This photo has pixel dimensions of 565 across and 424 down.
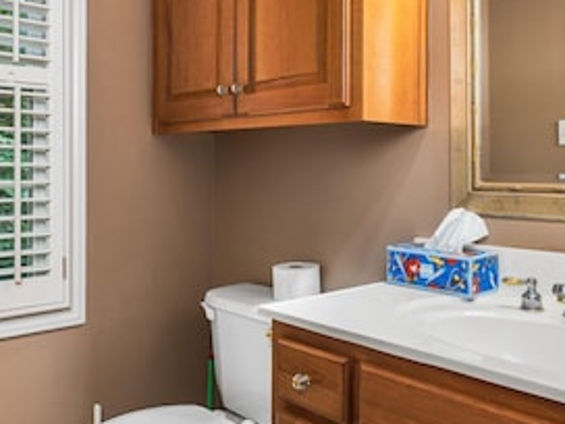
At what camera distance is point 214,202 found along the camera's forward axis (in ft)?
7.81

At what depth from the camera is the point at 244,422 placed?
182cm

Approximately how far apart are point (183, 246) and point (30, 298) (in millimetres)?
599

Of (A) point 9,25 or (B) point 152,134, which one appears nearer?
(A) point 9,25

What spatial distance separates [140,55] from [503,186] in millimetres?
1319

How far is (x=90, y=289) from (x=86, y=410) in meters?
0.41

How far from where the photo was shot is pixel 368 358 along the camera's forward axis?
1.12 meters

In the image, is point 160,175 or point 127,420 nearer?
point 127,420

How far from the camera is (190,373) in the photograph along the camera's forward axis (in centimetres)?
235

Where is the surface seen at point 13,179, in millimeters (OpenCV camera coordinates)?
(-832, -100, 1848)

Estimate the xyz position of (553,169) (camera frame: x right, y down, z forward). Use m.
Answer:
(0.62, -0.10, 1.42)

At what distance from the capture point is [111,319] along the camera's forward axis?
212 cm

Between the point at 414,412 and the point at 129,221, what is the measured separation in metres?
1.38

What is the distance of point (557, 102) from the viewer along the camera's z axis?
1.42m

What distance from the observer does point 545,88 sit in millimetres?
1432

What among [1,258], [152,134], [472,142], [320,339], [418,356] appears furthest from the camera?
[152,134]

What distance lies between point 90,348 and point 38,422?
278mm

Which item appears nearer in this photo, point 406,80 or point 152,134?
point 406,80

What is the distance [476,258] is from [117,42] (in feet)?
4.59

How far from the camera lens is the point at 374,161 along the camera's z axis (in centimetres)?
178

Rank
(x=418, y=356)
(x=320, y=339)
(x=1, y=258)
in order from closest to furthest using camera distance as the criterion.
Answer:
(x=418, y=356) → (x=320, y=339) → (x=1, y=258)

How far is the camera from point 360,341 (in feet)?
3.69

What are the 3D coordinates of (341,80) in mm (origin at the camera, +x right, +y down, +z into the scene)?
(142, -322, 1479)
